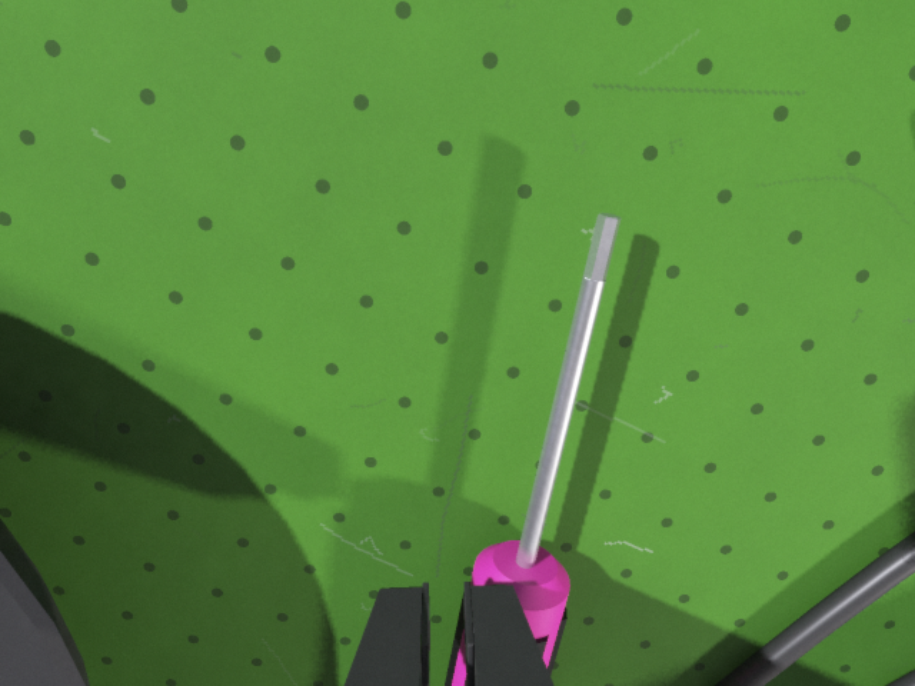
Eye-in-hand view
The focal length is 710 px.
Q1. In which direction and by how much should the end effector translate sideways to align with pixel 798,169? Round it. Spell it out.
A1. Two inches right

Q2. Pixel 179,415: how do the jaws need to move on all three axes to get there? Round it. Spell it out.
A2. Two inches left, one inch up and one inch forward

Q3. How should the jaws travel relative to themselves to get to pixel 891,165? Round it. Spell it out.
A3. Three inches right, three inches up and one inch forward

